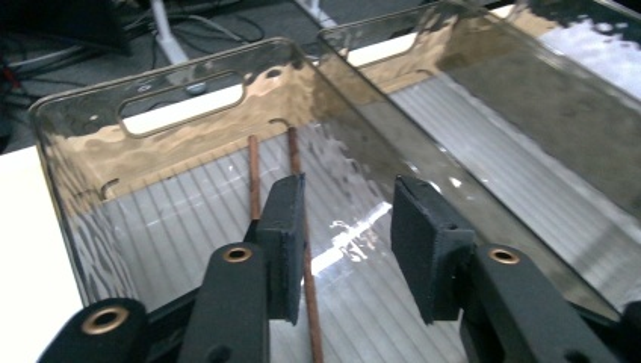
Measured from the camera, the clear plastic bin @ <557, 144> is 28.0 cm away.
